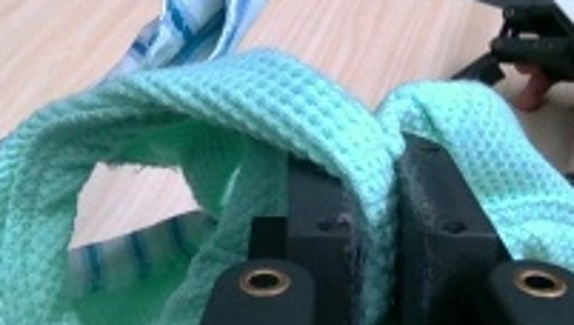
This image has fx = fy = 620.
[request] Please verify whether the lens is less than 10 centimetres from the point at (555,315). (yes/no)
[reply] Yes.
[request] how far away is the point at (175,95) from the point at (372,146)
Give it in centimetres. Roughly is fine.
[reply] 3 centimetres.
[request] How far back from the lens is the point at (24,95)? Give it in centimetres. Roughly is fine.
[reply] 38 centimetres.
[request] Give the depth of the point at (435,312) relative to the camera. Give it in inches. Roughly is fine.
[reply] 3 inches.
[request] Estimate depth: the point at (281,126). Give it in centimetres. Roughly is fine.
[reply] 10 centimetres.
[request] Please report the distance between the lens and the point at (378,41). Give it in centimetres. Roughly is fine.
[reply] 45 centimetres.
